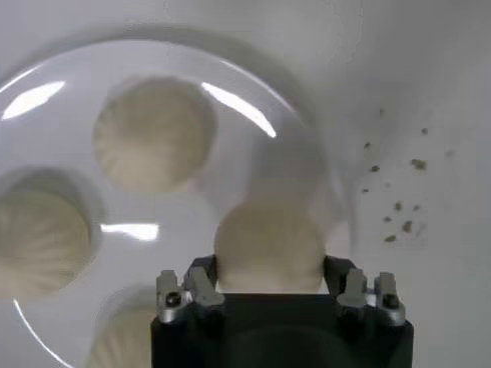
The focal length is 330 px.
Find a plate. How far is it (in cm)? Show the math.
Position in the image: (22, 96)
Edges: (50, 59), (150, 295)
Size in the image = sqrt((150 - 50)**2 + (295 - 59)**2) = 256 px
Real size ~ 19.1 cm
Distance from the camera = focal length * real size / size in the image = 330 * 19.1 / 256 = 24.6 cm
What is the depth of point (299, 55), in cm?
27.9
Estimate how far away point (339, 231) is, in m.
0.271
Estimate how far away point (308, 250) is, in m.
0.232
